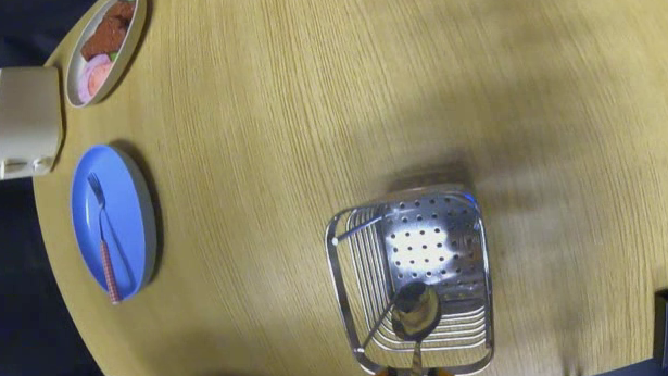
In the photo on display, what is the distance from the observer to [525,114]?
212mm

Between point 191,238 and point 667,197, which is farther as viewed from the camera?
point 191,238

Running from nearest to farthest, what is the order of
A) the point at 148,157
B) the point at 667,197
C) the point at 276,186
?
1. the point at 667,197
2. the point at 276,186
3. the point at 148,157

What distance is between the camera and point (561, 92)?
200mm

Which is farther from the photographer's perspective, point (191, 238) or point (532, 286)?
point (191, 238)

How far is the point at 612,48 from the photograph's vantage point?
0.591 ft

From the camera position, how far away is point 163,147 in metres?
0.355

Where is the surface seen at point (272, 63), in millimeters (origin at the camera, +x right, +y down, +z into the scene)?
(-58, -124, 292)

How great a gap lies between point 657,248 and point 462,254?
0.151 m

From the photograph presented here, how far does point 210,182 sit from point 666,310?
0.408m

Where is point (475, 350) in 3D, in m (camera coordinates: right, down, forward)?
(0.105, 0.144, 0.232)

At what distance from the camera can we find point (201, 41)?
1.085ft

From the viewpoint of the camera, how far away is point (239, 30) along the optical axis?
1.013 ft

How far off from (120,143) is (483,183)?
0.422 m

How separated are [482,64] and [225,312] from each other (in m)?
0.344

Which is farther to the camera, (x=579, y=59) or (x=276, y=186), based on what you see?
(x=276, y=186)

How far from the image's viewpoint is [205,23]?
32.9cm

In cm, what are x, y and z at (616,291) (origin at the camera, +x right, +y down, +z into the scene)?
(20.1, 8.2, 18.7)

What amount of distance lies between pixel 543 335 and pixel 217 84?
1.237 feet

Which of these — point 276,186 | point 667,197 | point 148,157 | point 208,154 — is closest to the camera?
point 667,197

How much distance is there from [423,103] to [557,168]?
10.7 cm

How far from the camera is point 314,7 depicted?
0.901ft

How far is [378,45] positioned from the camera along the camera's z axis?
253 millimetres
